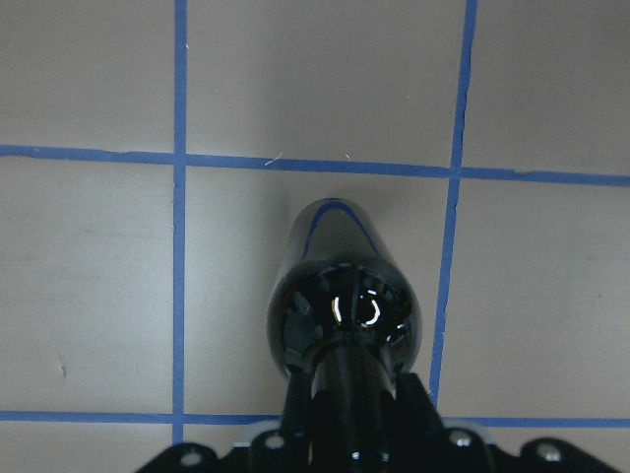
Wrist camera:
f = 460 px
What's the range from the camera to the surface at (511, 437)?
Answer:
Approximately 0.451 m.
What's the depth to the surface at (465, 226)?
Answer:
Approximately 0.415 m.
Which is the closer of the two, the surface at (553, 205) or the surface at (355, 398)?
Answer:
The surface at (355, 398).
What's the camera's distance to the surface at (201, 272)?
Answer:
Approximately 0.408 m.
Estimate the camera's range to the surface at (471, 330).
Answer:
Approximately 0.431 m.
At what distance from the camera does the surface at (1, 411) appear?
Answer:
Approximately 0.417 m.
How far would I have to move to get from the surface at (511, 437) to the surface at (471, 330) in a straight line?
Answer:
Approximately 0.122 m.
